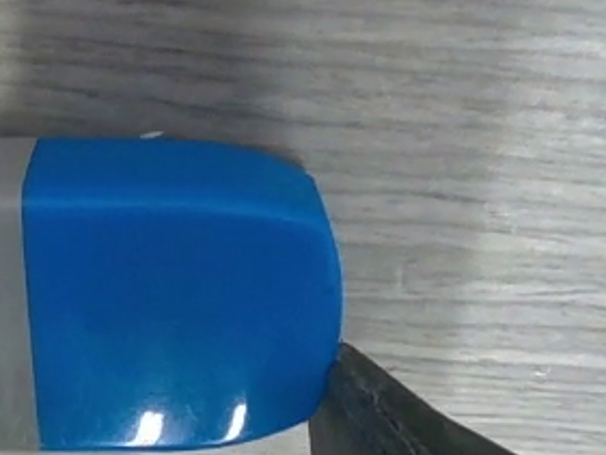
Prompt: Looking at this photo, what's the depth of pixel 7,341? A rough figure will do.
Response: approx. 5 inches

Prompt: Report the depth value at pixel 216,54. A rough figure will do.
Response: approx. 5 inches

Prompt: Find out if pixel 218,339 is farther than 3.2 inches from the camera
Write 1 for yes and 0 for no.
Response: 1

